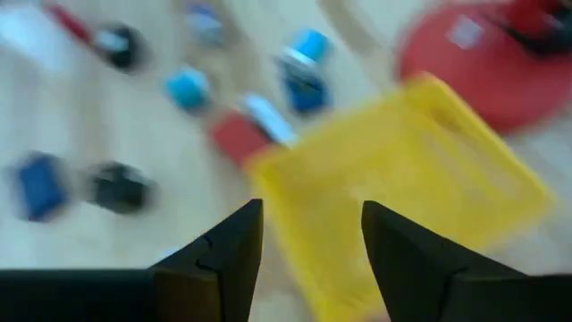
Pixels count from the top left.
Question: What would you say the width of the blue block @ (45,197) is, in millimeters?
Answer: 35 mm, roughly.

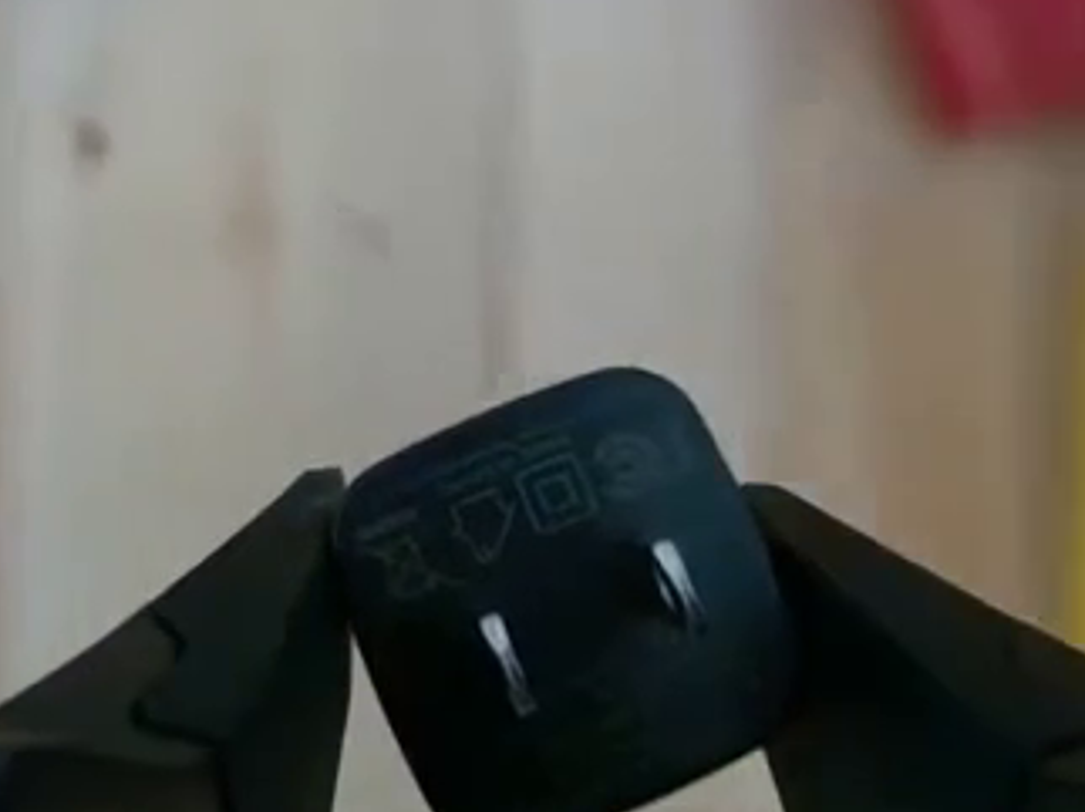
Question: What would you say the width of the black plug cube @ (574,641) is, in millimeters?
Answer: 33 mm, roughly.

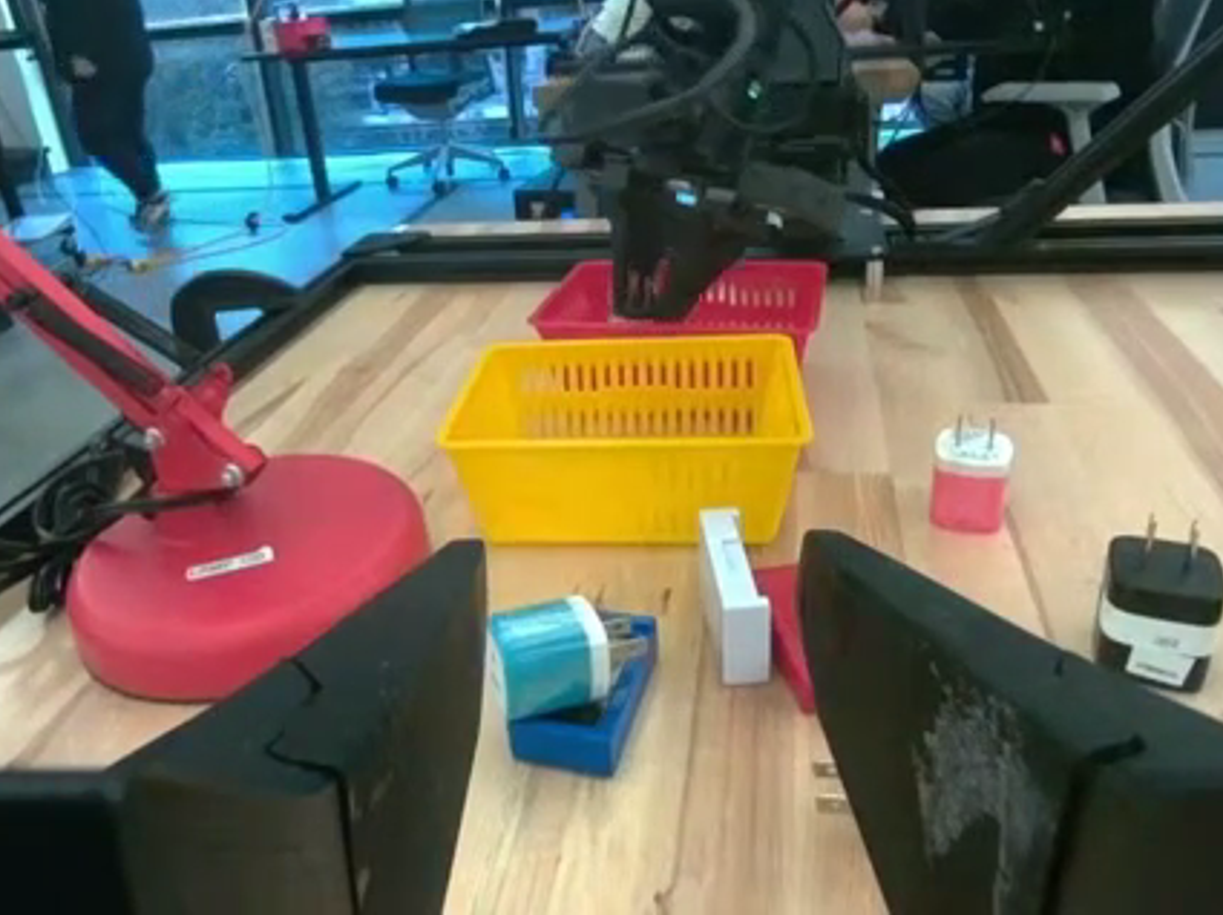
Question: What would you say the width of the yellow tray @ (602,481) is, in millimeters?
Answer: 154 mm, roughly.

